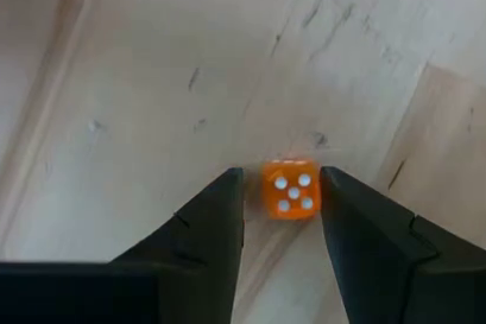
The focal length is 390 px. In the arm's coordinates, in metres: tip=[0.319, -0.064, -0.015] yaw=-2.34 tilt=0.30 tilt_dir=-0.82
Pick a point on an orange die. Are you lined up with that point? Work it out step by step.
Orange die: at (289, 176)
Where the gripper would land: (284, 180)
Offset right in the image ≈ 0.001 m
Offset up in the image ≈ 0.004 m
Image right, in the arm's axes = (cos(yaw), sin(yaw)) = (cos(-2.34), sin(-2.34)) = (-0.696, -0.718)
Image up, in the arm's axes = (-sin(yaw), cos(yaw)) = (0.718, -0.696)
Move = offset right * image right + offset up * image up = 0.001 * (-0.696, -0.718) + 0.004 * (0.718, -0.696) = (0.002, -0.004) m
Target = tip + move = (0.319, -0.064) + (0.002, -0.004) = (0.321, -0.068) m
Distance to move = sqrt(0.002^2 + (-0.004)^2) = 0.004 m
Lined up (within 0.02 m)? 0.004 < 0.02, so yes
